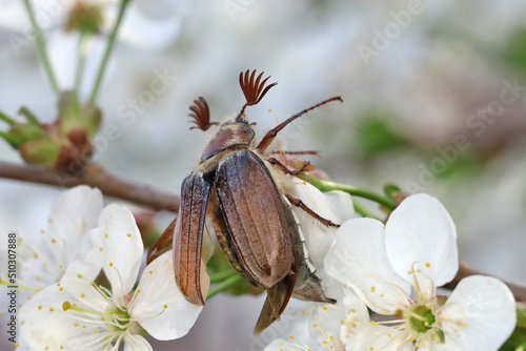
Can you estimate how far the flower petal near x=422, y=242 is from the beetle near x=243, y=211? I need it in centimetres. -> 2.2 cm
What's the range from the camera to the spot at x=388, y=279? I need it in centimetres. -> 11.9 cm
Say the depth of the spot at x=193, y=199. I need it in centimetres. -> 11.8 cm
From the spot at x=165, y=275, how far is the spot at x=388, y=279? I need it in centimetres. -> 2.8 cm
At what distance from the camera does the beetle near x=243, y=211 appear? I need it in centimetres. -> 11.5 cm
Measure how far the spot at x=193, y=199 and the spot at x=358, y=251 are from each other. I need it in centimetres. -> 2.1 cm
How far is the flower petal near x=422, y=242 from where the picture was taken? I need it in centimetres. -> 11.6 cm
